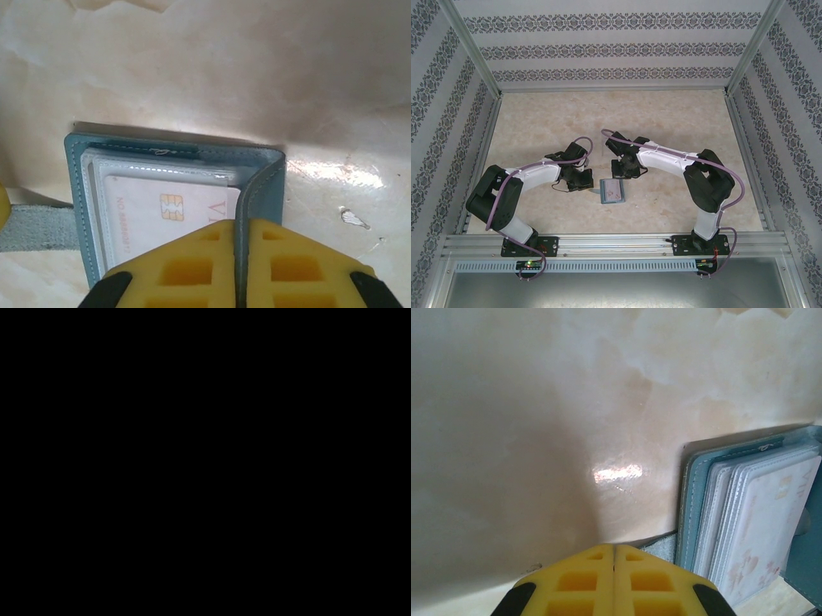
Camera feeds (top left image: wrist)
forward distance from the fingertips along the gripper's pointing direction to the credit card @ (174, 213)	3.3 cm
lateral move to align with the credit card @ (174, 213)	left by 2.7 cm
